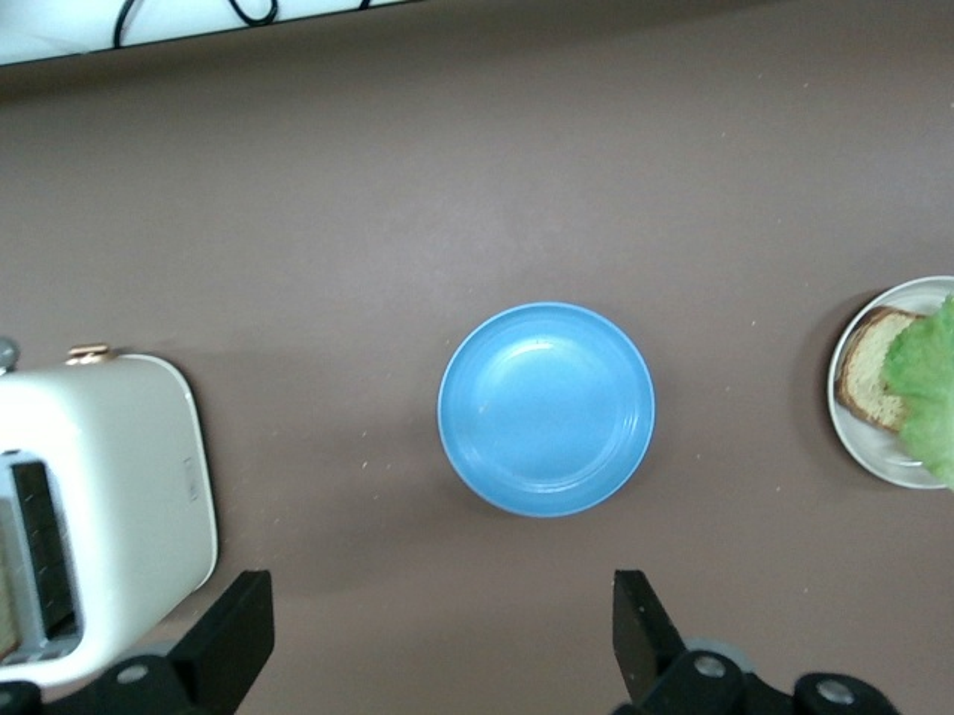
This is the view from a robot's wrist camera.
Left/right direction to push the blue plate at [544, 402] to the white toaster at [108, 514]: left.
The white toaster at [108, 514] is the target; the vertical direction the blue plate at [544, 402] needs to travel in the image is down.
